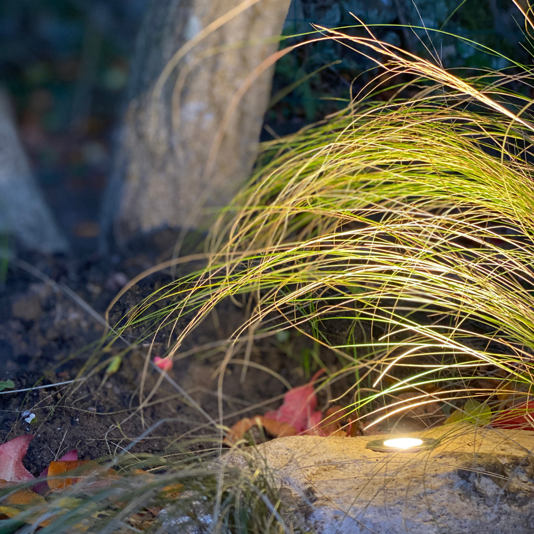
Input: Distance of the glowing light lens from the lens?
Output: That's 0.569 m.
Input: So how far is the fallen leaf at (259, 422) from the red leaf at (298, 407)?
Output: About 0.053 m apart.
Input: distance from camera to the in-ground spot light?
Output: Roughly 0.568 m from the viewpoint.
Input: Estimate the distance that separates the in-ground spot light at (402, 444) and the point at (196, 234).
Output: They're about 0.421 m apart.
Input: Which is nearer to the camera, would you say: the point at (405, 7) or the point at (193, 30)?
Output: The nearer one is the point at (405, 7).
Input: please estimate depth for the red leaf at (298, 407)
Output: About 0.744 m from the camera.
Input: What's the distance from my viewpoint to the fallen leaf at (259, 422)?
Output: Somewhere near 0.709 m.
